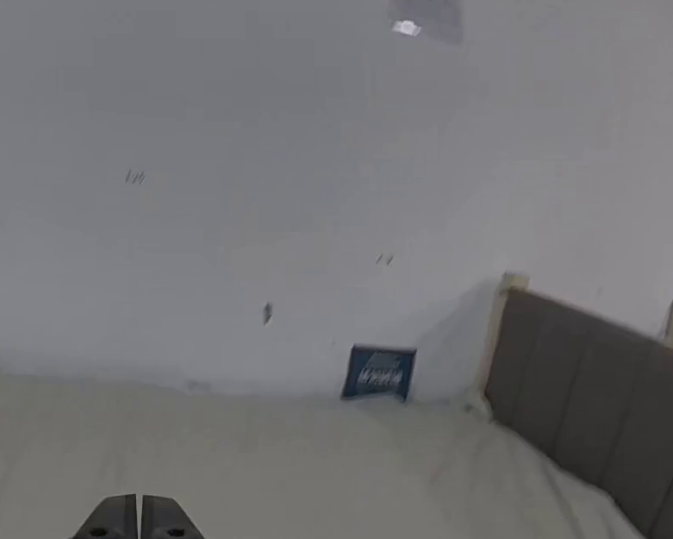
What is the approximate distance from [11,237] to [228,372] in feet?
2.028

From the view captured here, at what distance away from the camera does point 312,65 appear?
109.6 cm

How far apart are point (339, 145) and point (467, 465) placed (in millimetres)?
731

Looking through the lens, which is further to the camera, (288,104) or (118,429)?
(288,104)

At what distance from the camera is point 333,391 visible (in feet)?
3.971

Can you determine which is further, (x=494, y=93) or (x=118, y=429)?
(x=494, y=93)

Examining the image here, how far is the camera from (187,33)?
1.007 meters

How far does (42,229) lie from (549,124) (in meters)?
1.345

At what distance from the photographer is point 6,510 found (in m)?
0.462

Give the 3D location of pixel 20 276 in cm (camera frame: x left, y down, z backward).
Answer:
(72.6, 1.2, -96.6)

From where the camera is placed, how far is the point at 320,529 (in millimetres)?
615

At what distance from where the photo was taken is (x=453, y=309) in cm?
127.2

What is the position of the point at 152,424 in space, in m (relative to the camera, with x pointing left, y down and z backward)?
(0.324, 0.289, -0.822)

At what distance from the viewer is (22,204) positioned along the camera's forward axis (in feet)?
3.116

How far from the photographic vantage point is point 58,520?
1.575ft

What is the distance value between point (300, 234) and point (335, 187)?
13.7 cm

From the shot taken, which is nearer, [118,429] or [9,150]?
[118,429]

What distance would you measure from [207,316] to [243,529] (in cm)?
60.4

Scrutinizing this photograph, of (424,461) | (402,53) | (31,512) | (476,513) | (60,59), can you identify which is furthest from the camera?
(402,53)

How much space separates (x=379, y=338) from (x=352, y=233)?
0.873ft

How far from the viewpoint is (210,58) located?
103.1cm

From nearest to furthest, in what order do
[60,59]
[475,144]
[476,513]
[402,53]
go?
[476,513] < [60,59] < [402,53] < [475,144]

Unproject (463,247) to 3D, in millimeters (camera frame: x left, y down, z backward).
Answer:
(-328, -57, -1257)
